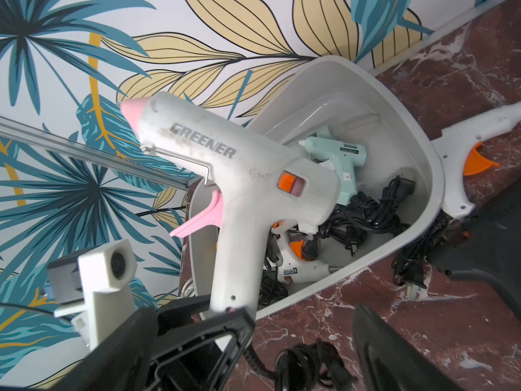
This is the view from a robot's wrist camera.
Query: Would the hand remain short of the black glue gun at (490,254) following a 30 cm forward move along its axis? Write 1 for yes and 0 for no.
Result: 0
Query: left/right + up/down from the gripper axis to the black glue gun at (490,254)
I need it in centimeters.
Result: The sideways and vertical offset from the gripper's axis to the black glue gun at (490,254) is 24.2 cm right and 6.4 cm down.
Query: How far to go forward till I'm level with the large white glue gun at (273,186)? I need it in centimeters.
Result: The large white glue gun at (273,186): 6.7 cm.
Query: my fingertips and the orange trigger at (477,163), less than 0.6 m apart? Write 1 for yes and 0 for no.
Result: 1
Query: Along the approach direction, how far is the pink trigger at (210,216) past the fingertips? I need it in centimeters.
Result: 7.7 cm or so.
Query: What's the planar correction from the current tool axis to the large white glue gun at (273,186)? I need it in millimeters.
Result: It's 13 mm right and 28 mm up in the gripper's frame.
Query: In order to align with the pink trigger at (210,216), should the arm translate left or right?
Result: Left, judging by the image.
